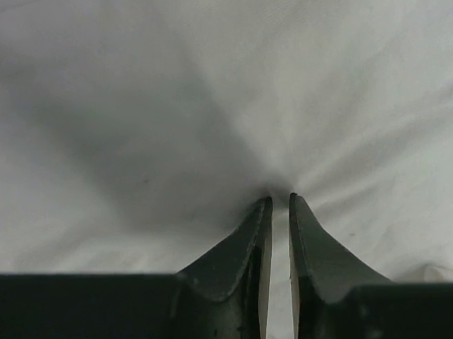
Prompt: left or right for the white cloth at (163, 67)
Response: Left

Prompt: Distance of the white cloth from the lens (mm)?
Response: 106 millimetres

